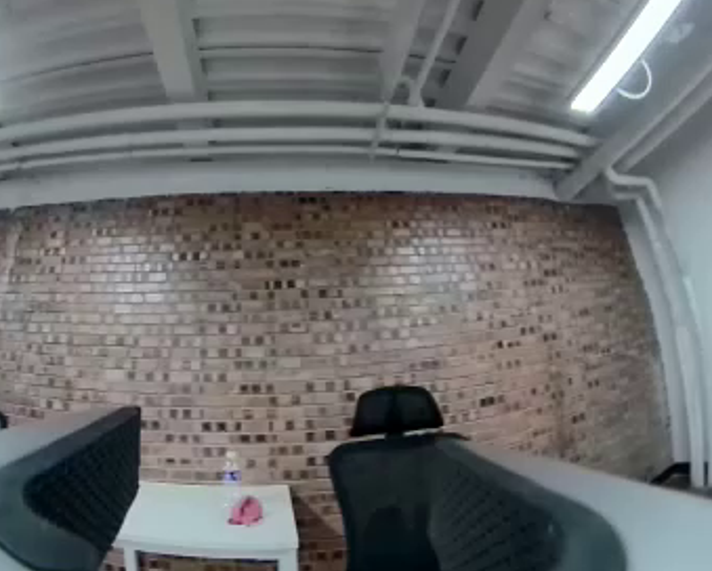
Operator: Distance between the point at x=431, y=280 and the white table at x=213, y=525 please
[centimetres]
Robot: Roughly 154.0 centimetres
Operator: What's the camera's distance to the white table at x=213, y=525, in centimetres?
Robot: Roughly 91.5 centimetres
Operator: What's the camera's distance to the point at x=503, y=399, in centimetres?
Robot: Roughly 166.3 centimetres
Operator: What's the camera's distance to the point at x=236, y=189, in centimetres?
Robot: Roughly 170.9 centimetres
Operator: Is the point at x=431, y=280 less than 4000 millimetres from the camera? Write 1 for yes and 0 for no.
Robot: 1
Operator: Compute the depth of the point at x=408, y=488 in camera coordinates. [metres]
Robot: Roughly 0.933 metres
